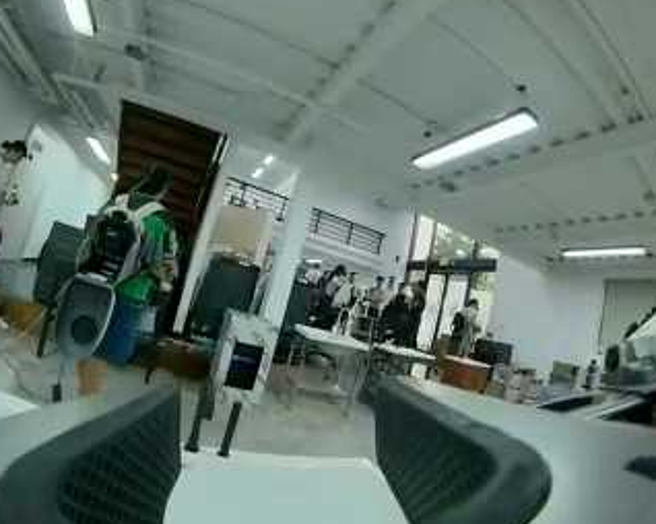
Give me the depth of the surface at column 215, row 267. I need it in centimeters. 325.6 cm or so.
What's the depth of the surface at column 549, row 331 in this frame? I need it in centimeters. Maybe 542.0 cm.
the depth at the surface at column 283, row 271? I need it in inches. About 130.5 in from the camera.
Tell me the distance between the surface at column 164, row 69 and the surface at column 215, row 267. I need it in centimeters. Roughly 217.8 cm in a straight line.
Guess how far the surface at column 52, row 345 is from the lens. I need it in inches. Depth: 85.9 in.
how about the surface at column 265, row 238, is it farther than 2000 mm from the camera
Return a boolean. True
